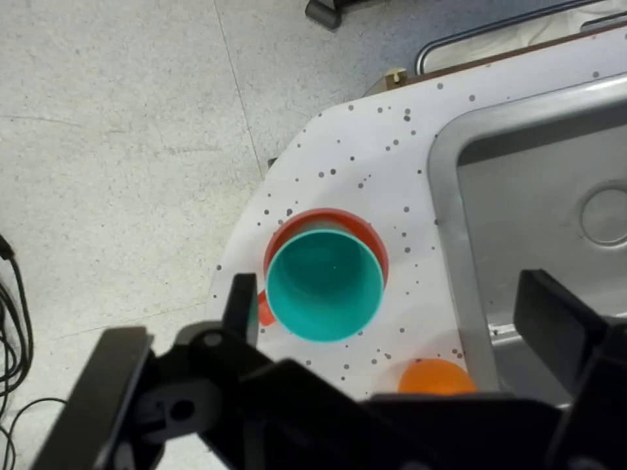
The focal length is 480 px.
(1) camera to the spot at (521,377) distance pls
(Unit: inches)
Solution: 11.6 inches
(2) How far apart are the spot at (134,367) and the spot at (531,146) in real space, point to point, in inches?
Solution: 11.2 inches
(3) I need to know: is the spot at (134,367) over 2 inches from the camera? Return a boolean.
Solution: True
